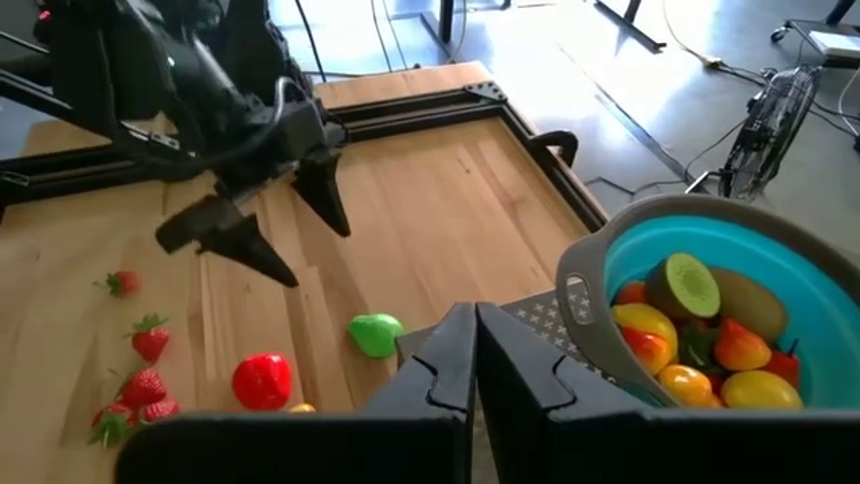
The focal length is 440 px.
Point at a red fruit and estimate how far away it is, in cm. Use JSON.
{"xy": [261, 375], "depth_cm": 41.5}
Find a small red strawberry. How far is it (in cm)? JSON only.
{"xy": [121, 283], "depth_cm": 48.4}
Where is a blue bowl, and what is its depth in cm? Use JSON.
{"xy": [739, 239], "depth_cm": 33.9}
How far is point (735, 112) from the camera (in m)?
2.451
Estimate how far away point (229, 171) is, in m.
0.335
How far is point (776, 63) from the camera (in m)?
2.827
